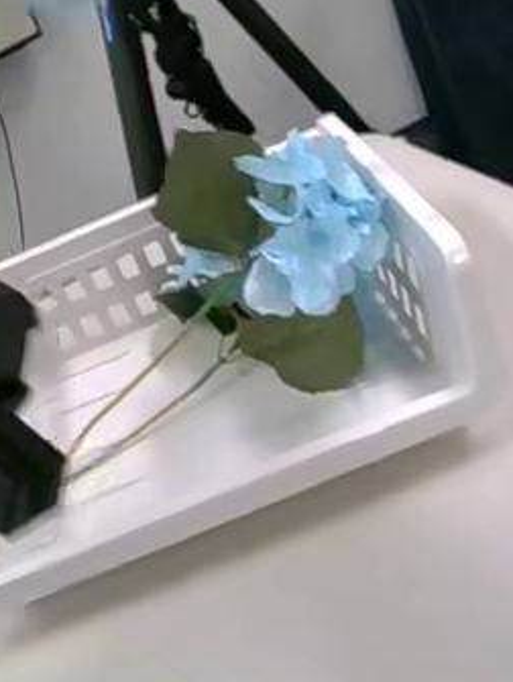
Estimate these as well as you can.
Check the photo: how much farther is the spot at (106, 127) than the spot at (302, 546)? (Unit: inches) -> 61.0 inches
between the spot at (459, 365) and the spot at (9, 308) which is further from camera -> the spot at (459, 365)
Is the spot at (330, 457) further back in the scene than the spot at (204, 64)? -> no
